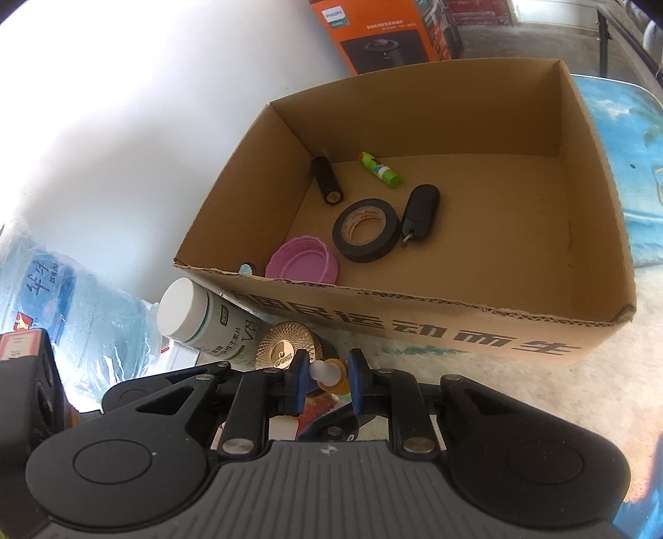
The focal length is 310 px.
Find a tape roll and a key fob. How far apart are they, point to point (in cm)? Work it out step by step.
Tape roll: at (367, 230), depth: about 30.4 cm
Key fob: at (419, 212), depth: about 27.2 cm
Offset in the image plane: about 4.7 cm
Depth offset = 30.4 - 27.2 = 3.2 cm
Straight-line distance = sqrt(offset in the image plane^2 + depth offset^2) = sqrt(4.7^2 + 3.2^2) = 5.7 cm
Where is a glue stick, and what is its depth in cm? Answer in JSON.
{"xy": [379, 169], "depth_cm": 31.7}
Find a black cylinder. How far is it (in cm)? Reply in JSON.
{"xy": [327, 178], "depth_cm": 34.6}
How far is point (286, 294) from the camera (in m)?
0.20
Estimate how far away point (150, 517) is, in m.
0.03
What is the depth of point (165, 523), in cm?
3.4
